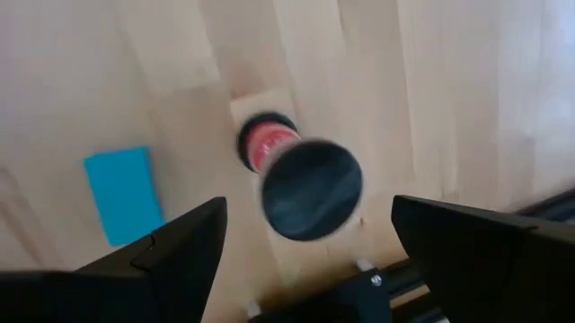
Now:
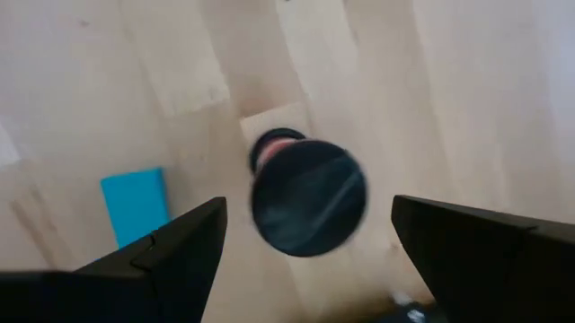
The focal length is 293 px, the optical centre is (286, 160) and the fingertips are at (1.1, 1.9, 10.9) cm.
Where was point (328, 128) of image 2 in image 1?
[311, 113]
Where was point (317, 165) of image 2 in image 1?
[323, 162]
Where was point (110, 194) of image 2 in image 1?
[95, 173]
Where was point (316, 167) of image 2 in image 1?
[322, 164]
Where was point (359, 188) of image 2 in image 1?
[357, 184]
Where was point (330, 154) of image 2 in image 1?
[335, 154]
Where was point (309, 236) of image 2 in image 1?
[311, 223]
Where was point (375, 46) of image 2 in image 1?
[361, 39]
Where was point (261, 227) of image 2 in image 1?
[270, 218]
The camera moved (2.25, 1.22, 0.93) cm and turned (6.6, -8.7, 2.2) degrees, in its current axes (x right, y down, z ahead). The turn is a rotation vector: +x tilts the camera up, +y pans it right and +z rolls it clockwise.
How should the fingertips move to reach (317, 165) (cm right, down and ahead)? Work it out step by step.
Same point in image 1: (323, 162)
Lens distortion: small
With the camera's turn undone = (323, 162) rotated by (-6.6, 8.7, -2.2) degrees = (371, 194)
Parallax in x = 371 - 317 = 54 px
Pixels from centre = 371 - 286 = 85 px
Depth = (focal length * move right - pixels from centre * move ahead) / parallax = (293 * 2.25 - 85 * 0.93) / 54 = (659.25 - 79.05) / 54 = 580.2 / 54 = 10.7 cm
Right of the camera = (x - centre x) * depth / focal length = (317 - 286) * 10.7 / 293 = 1.1 cm
Down from the camera = (y - centre y) * depth / focal length = (165 - 160) * 10.7 / 293 = 0.2 cm
From the fingertips = (right, down, depth) - fingertips = (1.1, 0.2, 10.7) - (1.1, 1.9, 10.9) = (0.0, -1.7, -0.2) cm
Between the fingers? maybe
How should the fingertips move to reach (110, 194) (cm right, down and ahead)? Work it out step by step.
Same point in image 1: (95, 173)
Lens distortion: small
With the camera's turn undone = (95, 173) rotated by (-6.6, 8.7, -2.2) degrees = (152, 211)
Parallax in x = 152 - 110 = 42 px
Pixels from centre = 152 - 286 = -134 px
Depth = (focal length * move right - pixels from centre * move ahead) / parallax = (293 * 2.25 - (-134) * 0.93) / 42 = (659.25 - (-124.62)) / 42 = 783.87 / 42 = 18.7 cm
Right of the camera = (x - centre x) * depth / focal length = (110 - 286) * 18.7 / 293 = -11.2 cm
Down from the camera = (y - centre y) * depth / focal length = (194 - 160) * 18.7 / 293 = 2.2 cm
From the fingertips = (right, down, depth) - fingertips = (-11.2, 2.2, 18.7) - (1.1, 1.9, 10.9) = (-12.3, 0.3, 7.8) cm
Between the fingers? no
